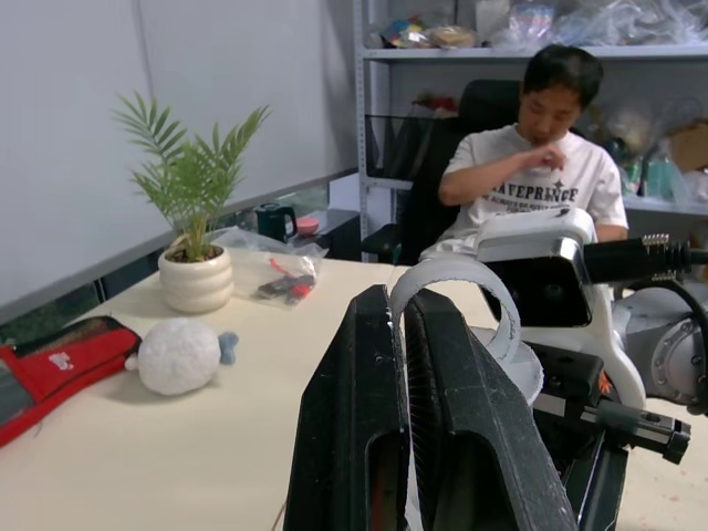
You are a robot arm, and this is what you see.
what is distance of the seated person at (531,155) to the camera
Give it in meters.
1.12m

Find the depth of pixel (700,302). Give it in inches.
9in

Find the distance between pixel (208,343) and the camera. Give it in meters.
0.44m

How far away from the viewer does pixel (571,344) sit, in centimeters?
19cm

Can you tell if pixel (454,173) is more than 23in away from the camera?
Yes

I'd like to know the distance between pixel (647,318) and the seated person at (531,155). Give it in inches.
39in

